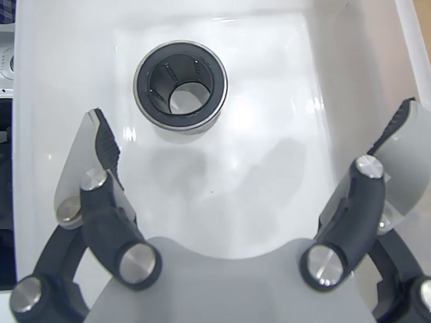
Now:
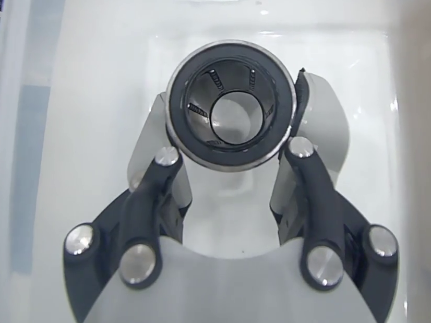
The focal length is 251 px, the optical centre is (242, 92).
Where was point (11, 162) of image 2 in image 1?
[29, 107]
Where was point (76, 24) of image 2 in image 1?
[60, 13]
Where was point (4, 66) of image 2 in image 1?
[19, 37]
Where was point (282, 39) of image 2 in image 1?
[226, 24]
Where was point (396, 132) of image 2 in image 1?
[319, 86]
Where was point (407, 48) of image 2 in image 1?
[320, 23]
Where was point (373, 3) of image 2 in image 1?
out of view
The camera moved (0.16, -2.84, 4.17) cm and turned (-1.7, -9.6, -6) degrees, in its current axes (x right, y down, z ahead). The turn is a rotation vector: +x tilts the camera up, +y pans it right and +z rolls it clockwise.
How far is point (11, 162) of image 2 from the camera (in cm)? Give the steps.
Same point in image 1: (29, 107)
Lens distortion: too large to triangulate
Estimated depth ≈ 7.8 cm
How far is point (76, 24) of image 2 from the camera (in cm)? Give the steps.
Same point in image 1: (60, 13)
Lens distortion: small
Corrected for the turn = (60, 13) rotated by (1.7, 9.6, 6) degrees = (125, -2)
Parallax in x = 125 - 76 = 49 px
Pixels from centre = 125 - 242 = -117 px
Depth = (focal length * move right - pixels from centre * move ahead) / parallax = (251 * 0.16 - (-117) * 4.17) / 49 = (40.16 - (-487.89)) / 49 = 528.05 / 49 = 10.8 cm
